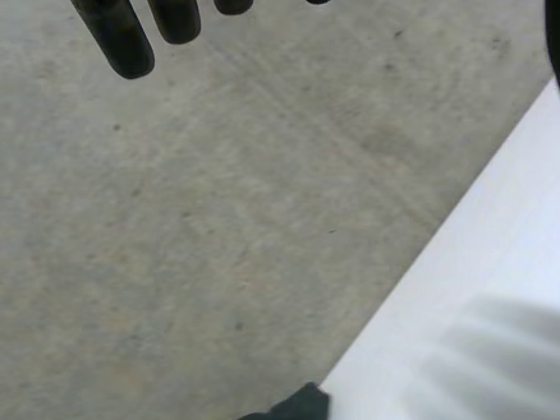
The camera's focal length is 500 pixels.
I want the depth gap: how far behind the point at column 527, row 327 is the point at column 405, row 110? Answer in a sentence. The depth of the point at column 405, row 110 exceeds that of the point at column 527, row 327 by 268 mm.
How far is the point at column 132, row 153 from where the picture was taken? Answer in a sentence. The image puts the point at column 132, row 153 at a depth of 504 mm.
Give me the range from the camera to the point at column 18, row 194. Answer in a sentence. The estimated depth of the point at column 18, row 194 from the camera is 494 mm.
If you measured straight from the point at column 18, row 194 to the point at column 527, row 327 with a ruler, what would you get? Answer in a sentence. The straight-line distance between the point at column 18, row 194 and the point at column 527, row 327 is 450 mm.
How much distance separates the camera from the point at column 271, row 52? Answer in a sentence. The camera is separated from the point at column 271, row 52 by 520 mm.
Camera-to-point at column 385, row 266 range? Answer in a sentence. The distance from the camera to the point at column 385, row 266 is 518 mm.
